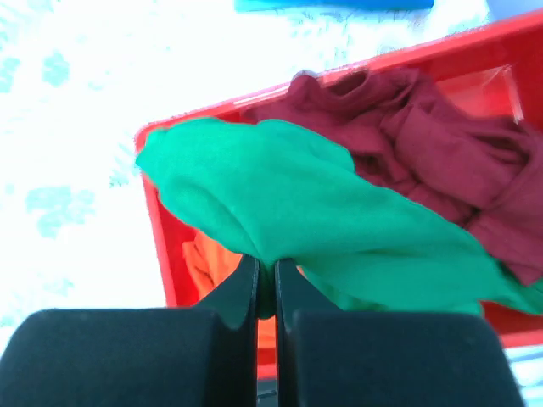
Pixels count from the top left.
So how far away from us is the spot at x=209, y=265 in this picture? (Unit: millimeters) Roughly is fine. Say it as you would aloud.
Three hundred ninety-five millimetres
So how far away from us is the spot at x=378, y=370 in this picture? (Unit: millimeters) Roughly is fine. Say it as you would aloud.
Thirty millimetres
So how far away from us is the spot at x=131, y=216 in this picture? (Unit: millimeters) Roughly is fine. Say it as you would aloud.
Four hundred fifty-nine millimetres
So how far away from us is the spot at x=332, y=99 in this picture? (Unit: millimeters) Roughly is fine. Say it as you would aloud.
Three hundred eighteen millimetres
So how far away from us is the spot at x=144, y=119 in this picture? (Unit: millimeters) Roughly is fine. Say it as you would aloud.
Four hundred fifty-five millimetres
